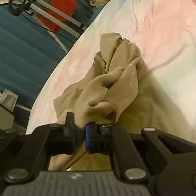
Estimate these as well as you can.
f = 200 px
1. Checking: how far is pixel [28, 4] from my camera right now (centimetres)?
Approximately 102.0cm.
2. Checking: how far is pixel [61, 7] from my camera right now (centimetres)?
Approximately 118.5cm.
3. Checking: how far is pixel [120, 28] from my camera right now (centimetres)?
Approximately 50.3cm.
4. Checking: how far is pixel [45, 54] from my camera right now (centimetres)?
Approximately 178.0cm.
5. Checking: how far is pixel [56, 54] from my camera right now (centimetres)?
Approximately 178.4cm.
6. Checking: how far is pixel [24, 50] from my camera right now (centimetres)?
Approximately 173.7cm.
